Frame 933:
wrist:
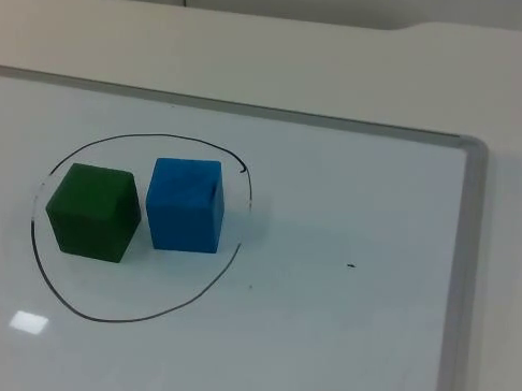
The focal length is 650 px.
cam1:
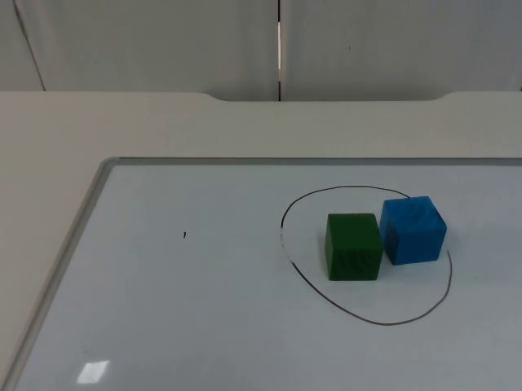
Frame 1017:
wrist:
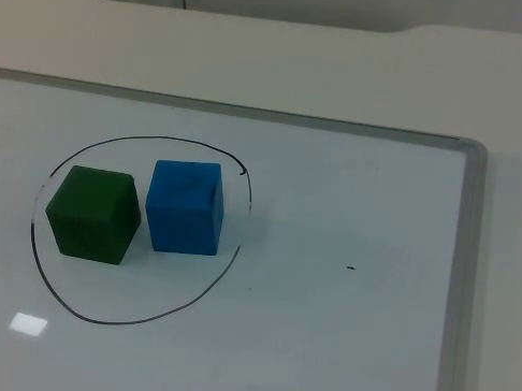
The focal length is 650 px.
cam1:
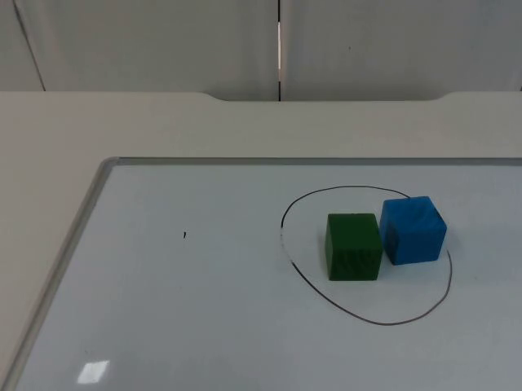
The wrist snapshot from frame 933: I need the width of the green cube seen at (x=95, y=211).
Approx. 7.2 centimeters.
